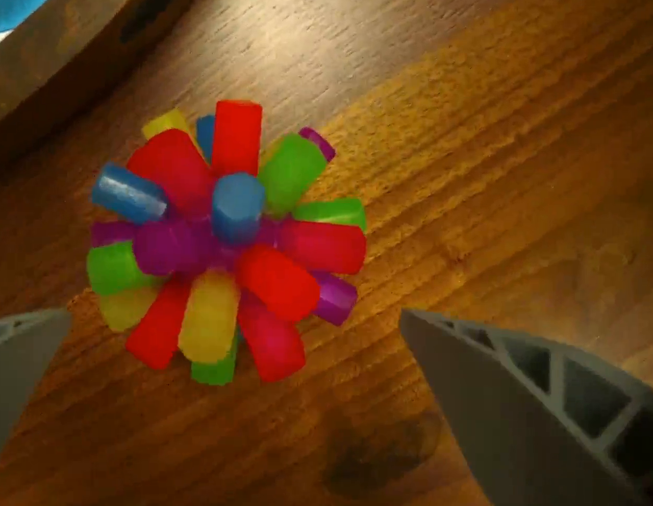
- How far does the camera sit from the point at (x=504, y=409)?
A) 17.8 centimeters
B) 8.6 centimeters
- B) 8.6 centimeters
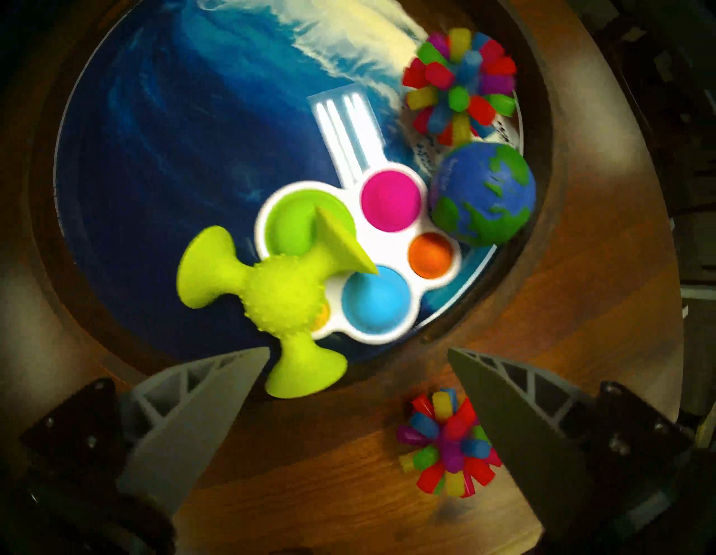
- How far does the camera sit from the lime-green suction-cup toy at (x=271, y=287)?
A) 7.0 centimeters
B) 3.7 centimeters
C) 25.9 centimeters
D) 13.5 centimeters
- D) 13.5 centimeters
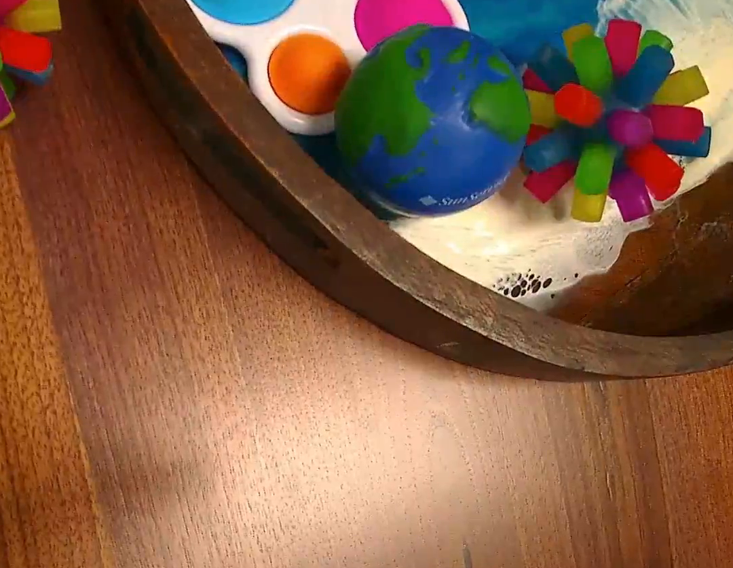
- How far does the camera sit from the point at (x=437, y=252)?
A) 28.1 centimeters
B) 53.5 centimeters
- A) 28.1 centimeters
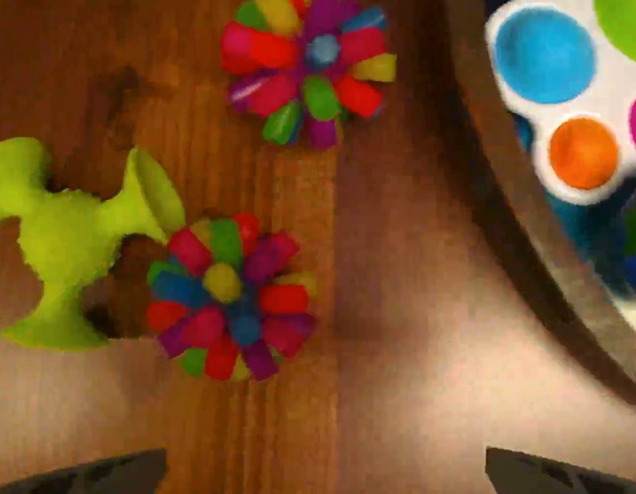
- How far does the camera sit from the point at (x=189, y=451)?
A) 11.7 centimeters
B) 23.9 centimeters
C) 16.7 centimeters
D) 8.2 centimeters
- B) 23.9 centimeters
